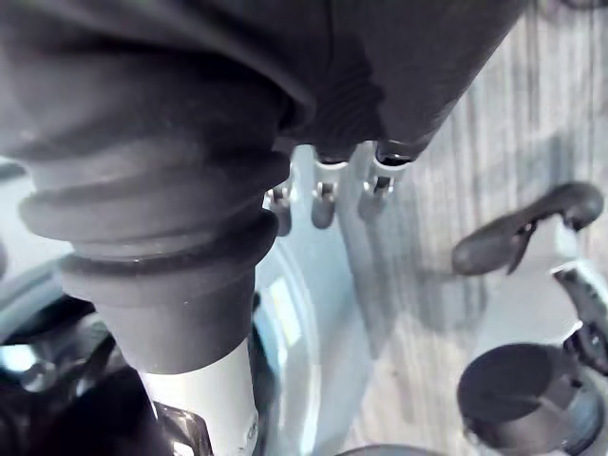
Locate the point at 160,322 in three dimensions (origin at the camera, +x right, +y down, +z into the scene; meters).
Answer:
(-0.030, 0.018, 0.062)

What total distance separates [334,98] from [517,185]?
576 mm

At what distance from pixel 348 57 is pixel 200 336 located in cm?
6.9

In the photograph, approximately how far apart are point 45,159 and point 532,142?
0.629m

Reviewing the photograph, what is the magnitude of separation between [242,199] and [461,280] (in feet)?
2.131

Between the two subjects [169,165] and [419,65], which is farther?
[419,65]

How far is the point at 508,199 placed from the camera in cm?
51.6

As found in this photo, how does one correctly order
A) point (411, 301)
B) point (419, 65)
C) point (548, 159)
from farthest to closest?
point (411, 301), point (548, 159), point (419, 65)

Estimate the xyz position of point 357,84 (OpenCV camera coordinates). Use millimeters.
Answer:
(15, -38, 70)

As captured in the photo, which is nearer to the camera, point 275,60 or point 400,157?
point 275,60

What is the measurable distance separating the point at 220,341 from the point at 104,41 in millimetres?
63

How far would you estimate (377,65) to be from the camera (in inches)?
2.60

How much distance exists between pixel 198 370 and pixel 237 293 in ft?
0.071

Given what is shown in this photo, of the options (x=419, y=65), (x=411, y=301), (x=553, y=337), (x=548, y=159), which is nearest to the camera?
(x=419, y=65)

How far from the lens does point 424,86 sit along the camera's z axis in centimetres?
7.6

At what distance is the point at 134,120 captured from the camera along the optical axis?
1.61 inches

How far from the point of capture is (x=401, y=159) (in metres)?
0.134

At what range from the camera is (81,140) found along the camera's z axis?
40 mm

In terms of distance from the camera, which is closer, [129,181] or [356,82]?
[129,181]

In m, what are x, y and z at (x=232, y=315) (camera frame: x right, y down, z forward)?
(-0.016, 0.019, 0.072)

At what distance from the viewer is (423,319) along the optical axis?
0.664 metres

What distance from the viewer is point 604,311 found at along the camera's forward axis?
222 mm

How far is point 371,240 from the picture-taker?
2.120ft
